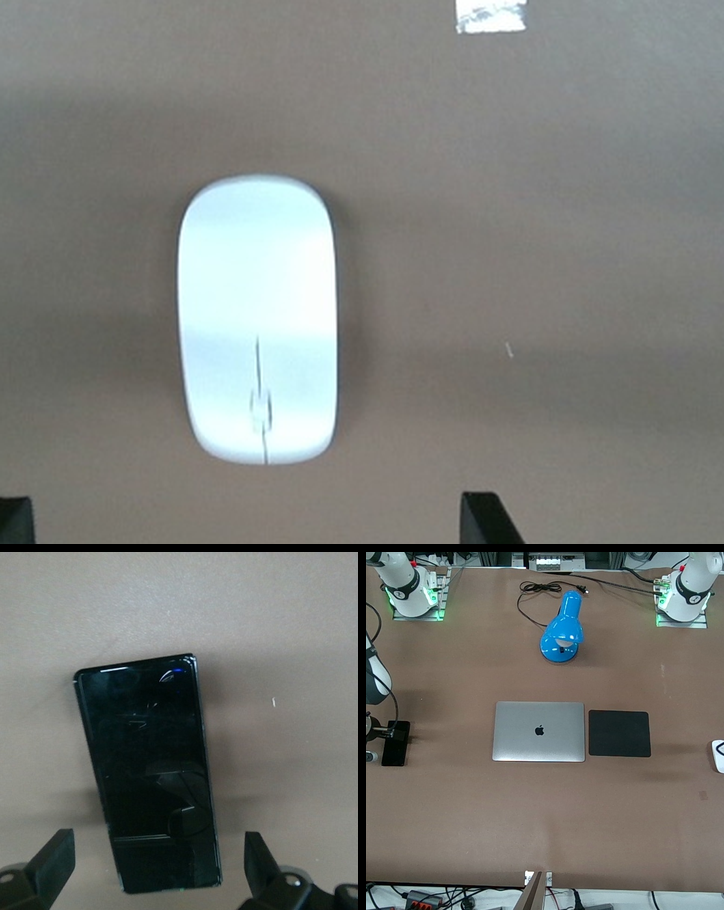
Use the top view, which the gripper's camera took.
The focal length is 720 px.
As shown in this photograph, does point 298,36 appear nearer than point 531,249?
Yes

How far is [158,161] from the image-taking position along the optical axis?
0.872 feet

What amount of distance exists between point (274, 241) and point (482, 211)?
0.079 m

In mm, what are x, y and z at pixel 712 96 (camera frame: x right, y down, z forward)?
(125, -64, 267)

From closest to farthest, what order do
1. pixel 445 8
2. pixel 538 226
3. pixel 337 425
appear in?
pixel 445 8, pixel 538 226, pixel 337 425

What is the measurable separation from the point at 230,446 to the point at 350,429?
0.165 feet

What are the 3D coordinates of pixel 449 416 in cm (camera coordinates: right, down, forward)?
(3.5, 5.9, 30.3)

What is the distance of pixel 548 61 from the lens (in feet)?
0.856

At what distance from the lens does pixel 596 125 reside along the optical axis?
26.9 cm

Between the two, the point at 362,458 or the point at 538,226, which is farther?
the point at 362,458

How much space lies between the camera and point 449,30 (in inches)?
10.08

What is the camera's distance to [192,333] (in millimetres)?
273

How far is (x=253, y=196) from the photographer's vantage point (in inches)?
10.46

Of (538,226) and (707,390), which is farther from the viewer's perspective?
(707,390)

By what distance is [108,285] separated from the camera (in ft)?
0.919

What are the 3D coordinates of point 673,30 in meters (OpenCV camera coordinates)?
(0.109, -0.085, 0.259)

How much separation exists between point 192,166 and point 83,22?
65 millimetres

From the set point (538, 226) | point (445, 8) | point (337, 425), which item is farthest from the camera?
point (337, 425)

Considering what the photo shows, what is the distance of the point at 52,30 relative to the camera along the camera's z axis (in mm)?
249

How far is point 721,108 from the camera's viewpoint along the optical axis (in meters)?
0.269

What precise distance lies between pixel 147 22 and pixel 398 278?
0.439ft

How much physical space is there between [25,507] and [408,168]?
0.579 ft

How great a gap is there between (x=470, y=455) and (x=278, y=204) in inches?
5.24
